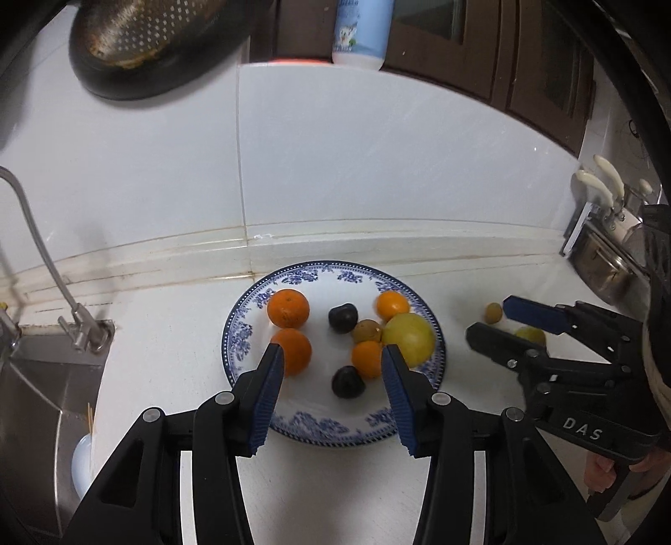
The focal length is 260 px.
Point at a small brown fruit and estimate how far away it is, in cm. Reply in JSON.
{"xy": [366, 330], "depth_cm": 23.1}
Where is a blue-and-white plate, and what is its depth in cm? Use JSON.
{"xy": [323, 428], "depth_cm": 17.3}
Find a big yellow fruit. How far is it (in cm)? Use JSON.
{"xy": [409, 340], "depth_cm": 20.3}
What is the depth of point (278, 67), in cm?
17.2
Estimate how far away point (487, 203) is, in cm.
33.6
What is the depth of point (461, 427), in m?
0.062
